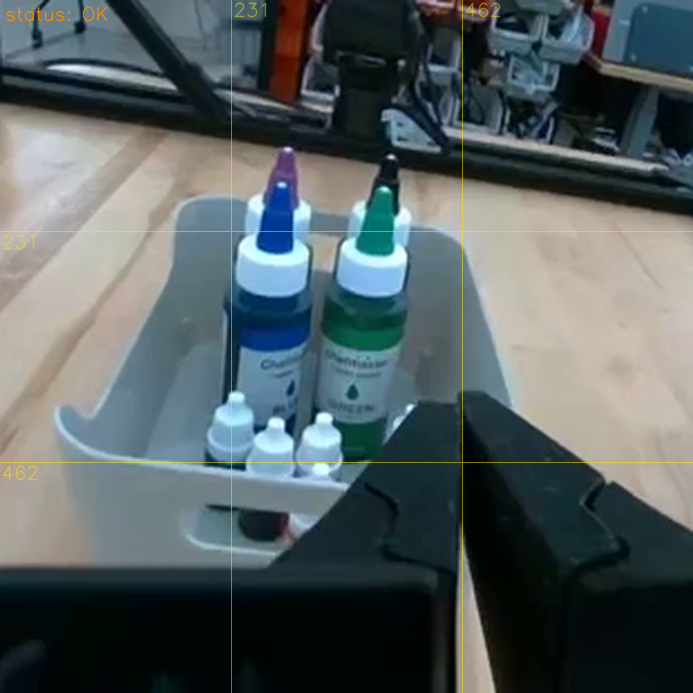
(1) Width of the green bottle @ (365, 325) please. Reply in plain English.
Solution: It's about 33 millimeters across.
